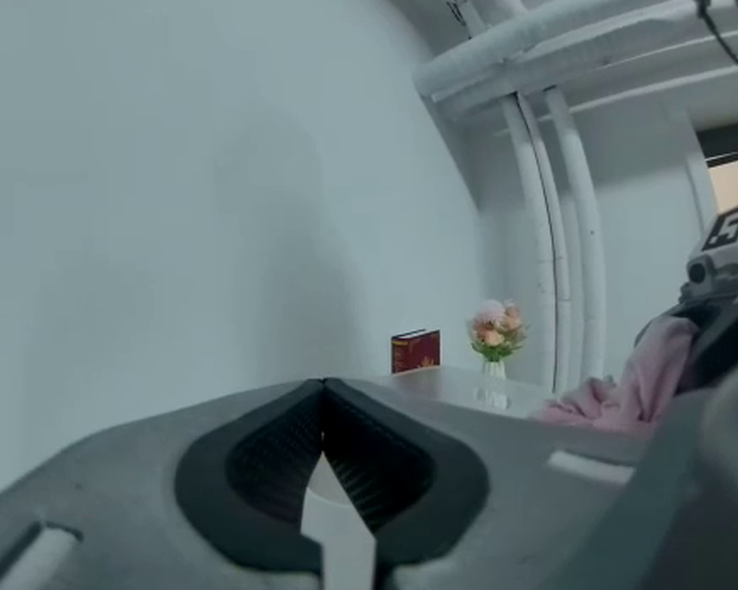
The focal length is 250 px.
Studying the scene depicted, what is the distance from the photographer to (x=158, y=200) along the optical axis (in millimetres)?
264

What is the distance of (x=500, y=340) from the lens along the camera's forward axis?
0.57 m

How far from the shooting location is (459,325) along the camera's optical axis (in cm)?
99.7

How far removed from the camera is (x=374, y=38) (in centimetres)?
69.6

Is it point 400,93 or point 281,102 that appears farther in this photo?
point 400,93

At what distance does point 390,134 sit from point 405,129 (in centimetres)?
12.0

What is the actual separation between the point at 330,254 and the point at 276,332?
19.3 cm

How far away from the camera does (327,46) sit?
51.4 cm

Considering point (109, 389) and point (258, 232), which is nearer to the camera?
point (109, 389)

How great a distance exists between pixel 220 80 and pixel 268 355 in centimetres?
50.6

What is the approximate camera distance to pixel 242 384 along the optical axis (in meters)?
0.36

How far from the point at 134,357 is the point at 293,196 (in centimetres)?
37.3

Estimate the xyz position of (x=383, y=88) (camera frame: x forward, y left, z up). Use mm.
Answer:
(698, -71, 682)

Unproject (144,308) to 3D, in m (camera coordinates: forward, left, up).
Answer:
(0.259, 0.289, -0.026)

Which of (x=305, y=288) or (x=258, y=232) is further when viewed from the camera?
(x=305, y=288)

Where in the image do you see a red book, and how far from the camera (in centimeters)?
[413,350], 66.2 centimeters

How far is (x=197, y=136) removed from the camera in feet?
0.97

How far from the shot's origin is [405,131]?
77.6cm
